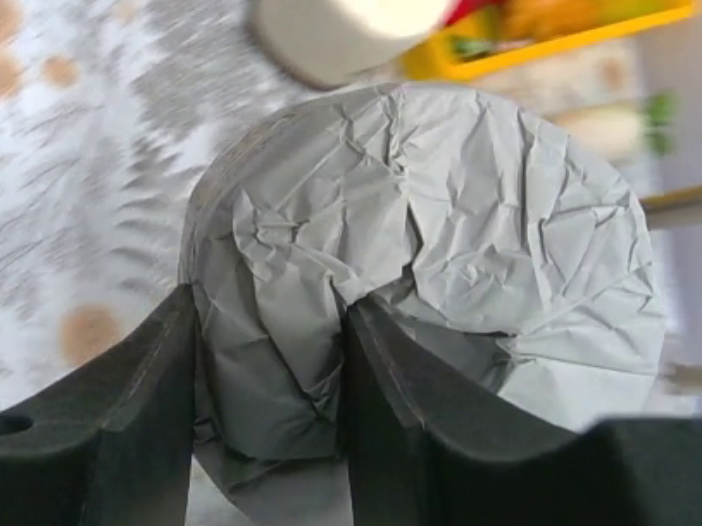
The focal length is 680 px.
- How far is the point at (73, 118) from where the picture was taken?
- 0.424 meters.
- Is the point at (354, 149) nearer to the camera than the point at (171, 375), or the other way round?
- The point at (171, 375).
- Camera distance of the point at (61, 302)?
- 0.409 meters.
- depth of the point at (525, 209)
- 0.142 meters.
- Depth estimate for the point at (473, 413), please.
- 0.082 meters.
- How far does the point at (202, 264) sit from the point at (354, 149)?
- 0.038 meters.
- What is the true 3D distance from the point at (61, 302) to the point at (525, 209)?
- 0.345 meters.
